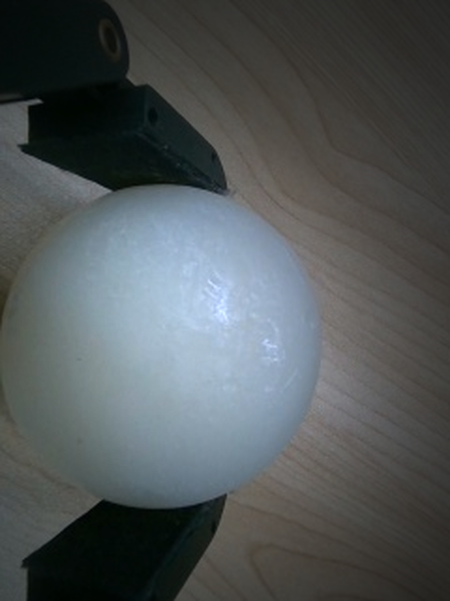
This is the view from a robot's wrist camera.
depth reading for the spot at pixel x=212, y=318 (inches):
3
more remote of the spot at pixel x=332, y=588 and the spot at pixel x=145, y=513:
spot at pixel x=332, y=588
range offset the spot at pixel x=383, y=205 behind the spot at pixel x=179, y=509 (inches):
2
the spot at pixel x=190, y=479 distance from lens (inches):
3
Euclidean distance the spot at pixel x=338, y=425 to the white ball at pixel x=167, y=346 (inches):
3
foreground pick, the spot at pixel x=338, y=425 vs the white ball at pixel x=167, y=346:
white ball at pixel x=167, y=346
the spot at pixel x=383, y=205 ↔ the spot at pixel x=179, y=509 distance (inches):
4
